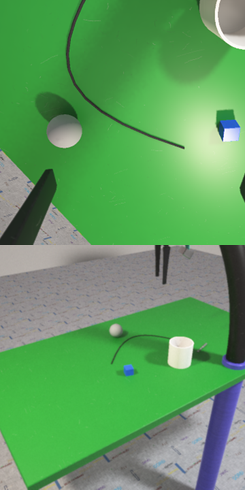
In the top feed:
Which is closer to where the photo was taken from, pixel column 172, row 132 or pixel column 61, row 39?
pixel column 61, row 39
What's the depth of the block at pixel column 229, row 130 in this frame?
roughly 369 millimeters
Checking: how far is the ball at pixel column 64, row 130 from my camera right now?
roughly 373 millimeters
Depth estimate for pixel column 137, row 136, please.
roughly 427 millimeters
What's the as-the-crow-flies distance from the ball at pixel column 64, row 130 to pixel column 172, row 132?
roughly 188 millimeters
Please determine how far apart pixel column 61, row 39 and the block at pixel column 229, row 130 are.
roughly 304 millimeters
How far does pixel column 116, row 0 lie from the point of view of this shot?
roughly 314 millimeters
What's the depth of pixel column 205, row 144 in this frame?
roughly 422 millimeters
